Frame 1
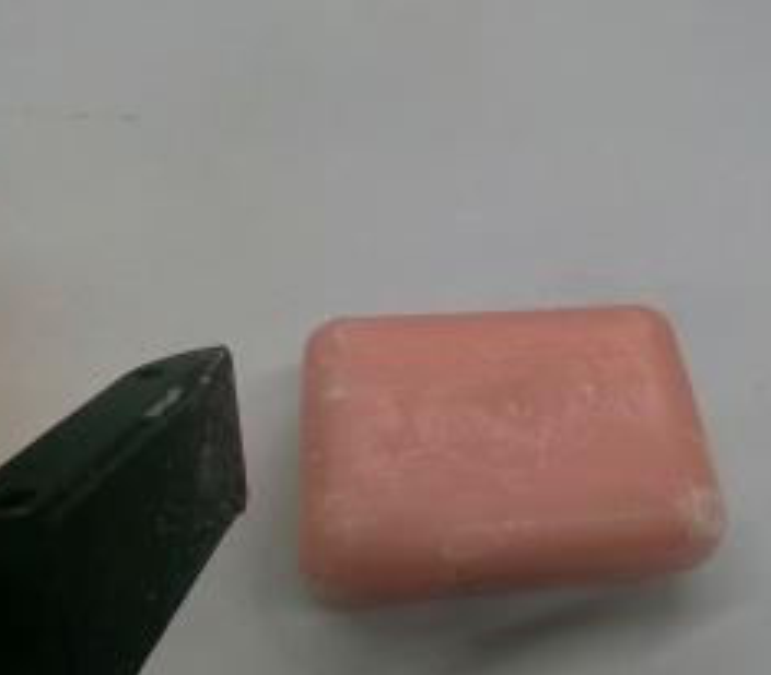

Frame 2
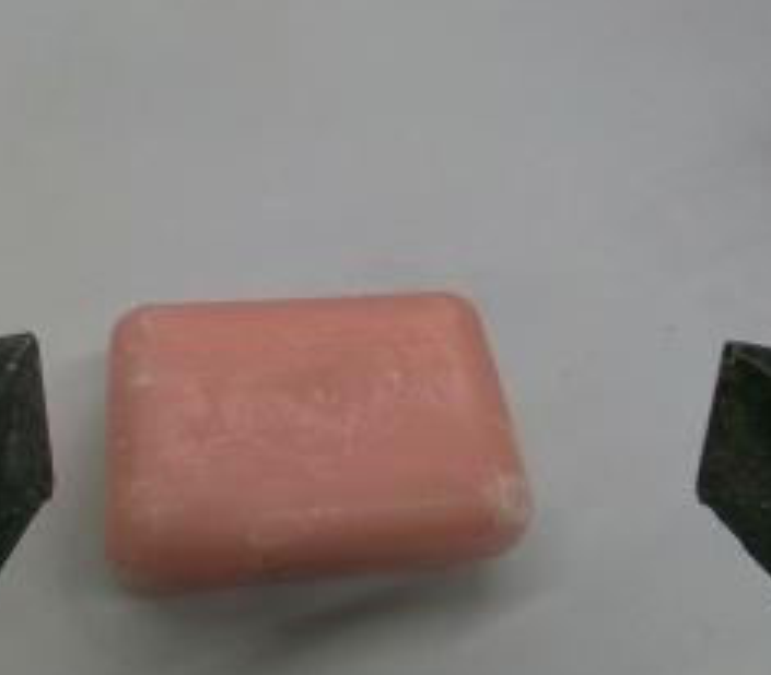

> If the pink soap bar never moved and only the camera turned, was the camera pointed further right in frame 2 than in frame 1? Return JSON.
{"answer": "yes"}
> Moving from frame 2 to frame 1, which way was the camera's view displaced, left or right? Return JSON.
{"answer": "left"}
